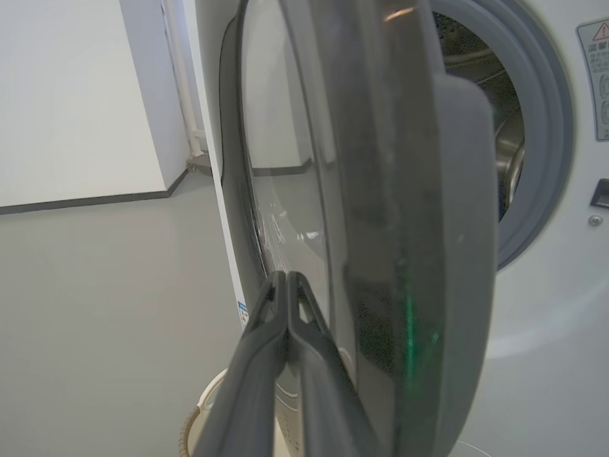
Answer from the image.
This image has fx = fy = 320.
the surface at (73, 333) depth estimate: 75.3cm
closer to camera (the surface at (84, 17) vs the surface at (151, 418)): the surface at (151, 418)
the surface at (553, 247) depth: 27.9cm
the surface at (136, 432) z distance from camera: 53.4cm
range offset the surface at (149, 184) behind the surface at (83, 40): 34.2cm
